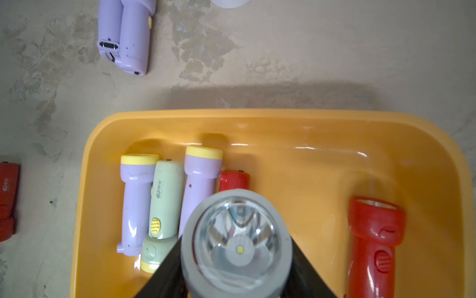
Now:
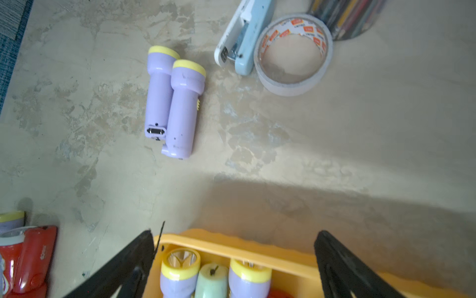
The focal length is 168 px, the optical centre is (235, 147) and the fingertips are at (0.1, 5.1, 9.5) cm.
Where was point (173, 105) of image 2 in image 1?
[123, 18]
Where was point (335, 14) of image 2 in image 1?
out of view
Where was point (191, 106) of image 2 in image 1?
[142, 19]
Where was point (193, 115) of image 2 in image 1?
[145, 29]
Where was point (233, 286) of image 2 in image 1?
[187, 166]
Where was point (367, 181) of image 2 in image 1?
[297, 71]
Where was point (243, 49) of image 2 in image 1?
out of view
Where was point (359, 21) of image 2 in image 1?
out of view
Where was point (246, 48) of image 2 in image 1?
out of view
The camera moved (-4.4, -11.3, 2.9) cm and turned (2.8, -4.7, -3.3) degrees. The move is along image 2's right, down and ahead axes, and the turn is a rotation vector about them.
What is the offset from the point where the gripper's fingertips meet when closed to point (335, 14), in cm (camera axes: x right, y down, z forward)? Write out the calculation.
Match in image 1: out of view, so can't triangulate
Estimated depth ~ 18.5 cm
Right of the camera ~ 11.1 cm
Down from the camera ~ -13.7 cm
From the fingertips = (right, down, depth) - fingertips = (11.1, -13.7, 18.5) - (0.1, 5.1, 9.5) = (11.0, -18.8, 9.0) cm
Is that point where the fingertips would close? no
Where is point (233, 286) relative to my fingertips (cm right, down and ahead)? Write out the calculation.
Match in image 1: (187, 166)
Lens distortion: small
Corrected for the turn = (187, 166) rotated by (-2.8, 4.7, 3.3) degrees = (200, 172)
Shift in y = 172 - 286 = -114 px
Pixels from centre = 172 - 147 = 25 px
Depth = (focal length * move down - pixels from centre * move ahead) / shift = (168 * (-11.3) - 25 * 2.9) / (-114) = (-1898.4 - 72.5) / (-114) = -1970.9 / (-114) = 17.3 cm
Right of the camera ~ -0.2 cm
Down from the camera ~ 13.4 cm
From the fingertips = (right, down, depth) - fingertips = (-0.2, 13.4, 17.3) - (0.1, 5.1, 9.5) = (-0.3, 8.3, 7.8) cm
Is that point where the fingertips would close? no
